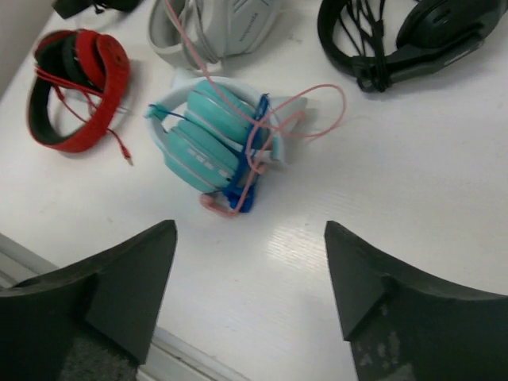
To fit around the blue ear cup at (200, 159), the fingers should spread 5.2 cm.
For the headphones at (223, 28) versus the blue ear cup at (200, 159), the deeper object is the headphones.
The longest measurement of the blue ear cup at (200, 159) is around 7.9 cm.
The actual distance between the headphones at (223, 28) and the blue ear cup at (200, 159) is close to 17.1 cm.
